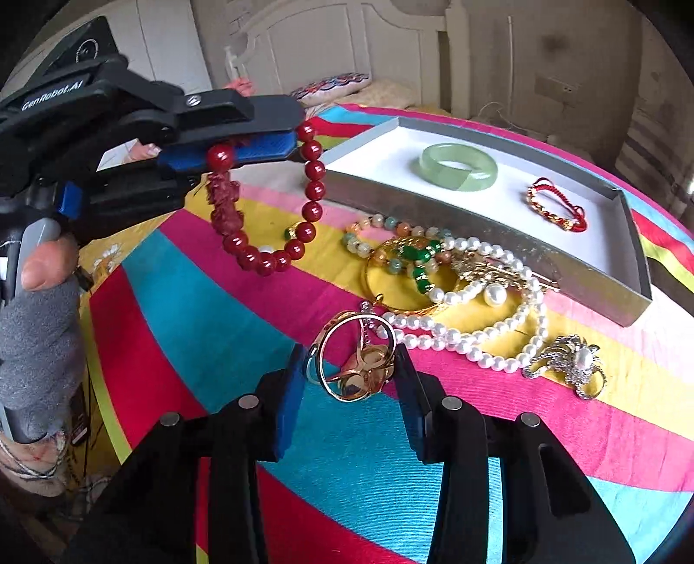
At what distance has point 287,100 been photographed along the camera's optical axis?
0.080 meters

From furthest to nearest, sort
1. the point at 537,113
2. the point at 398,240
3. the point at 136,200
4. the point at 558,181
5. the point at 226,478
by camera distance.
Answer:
1. the point at 537,113
2. the point at 558,181
3. the point at 398,240
4. the point at 136,200
5. the point at 226,478

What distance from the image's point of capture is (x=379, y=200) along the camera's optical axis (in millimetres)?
193

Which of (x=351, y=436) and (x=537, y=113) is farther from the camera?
(x=537, y=113)

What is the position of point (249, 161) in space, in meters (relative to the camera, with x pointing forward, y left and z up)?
(0.095, 0.041, 0.052)

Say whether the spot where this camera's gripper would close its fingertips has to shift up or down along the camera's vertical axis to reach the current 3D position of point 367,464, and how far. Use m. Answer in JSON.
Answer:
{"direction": "down", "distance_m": 0.042}

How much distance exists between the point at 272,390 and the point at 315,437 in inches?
1.76

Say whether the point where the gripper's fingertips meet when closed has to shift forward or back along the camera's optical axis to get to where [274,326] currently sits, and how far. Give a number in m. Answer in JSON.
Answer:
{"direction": "forward", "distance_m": 0.025}

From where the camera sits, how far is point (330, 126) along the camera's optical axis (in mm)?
387

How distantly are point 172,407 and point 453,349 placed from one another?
166 millimetres

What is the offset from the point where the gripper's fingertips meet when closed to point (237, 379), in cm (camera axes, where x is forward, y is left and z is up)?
(0.5, 6.4, -1.6)

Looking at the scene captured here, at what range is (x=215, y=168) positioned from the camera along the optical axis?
8.8cm

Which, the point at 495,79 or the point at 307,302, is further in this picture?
the point at 495,79

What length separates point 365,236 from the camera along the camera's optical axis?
193 mm

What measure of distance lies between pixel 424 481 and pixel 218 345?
0.454 ft

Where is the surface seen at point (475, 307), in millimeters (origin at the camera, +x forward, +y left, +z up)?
(142, -72, -12)

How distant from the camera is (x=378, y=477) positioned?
3.75 inches

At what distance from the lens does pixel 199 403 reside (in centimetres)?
12.7

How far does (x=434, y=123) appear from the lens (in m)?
0.269

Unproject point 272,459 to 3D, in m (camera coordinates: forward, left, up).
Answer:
(0.063, 0.022, -0.050)

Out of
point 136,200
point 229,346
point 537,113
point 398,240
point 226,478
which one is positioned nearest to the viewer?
point 226,478

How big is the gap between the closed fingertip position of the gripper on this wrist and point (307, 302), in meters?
0.051

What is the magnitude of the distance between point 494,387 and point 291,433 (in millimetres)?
97

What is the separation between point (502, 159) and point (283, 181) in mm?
248

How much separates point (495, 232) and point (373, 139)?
7.63 inches

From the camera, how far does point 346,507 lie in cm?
8.7
